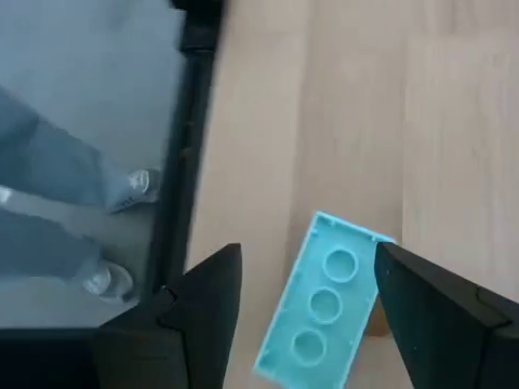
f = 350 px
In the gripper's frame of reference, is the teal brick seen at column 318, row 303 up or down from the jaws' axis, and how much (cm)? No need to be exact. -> 3 cm down.
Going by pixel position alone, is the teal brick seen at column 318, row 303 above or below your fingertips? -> Below.
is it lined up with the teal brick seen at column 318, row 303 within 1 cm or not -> No.
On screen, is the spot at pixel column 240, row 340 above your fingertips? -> No.
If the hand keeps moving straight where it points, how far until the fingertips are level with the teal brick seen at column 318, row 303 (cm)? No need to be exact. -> 1 cm.
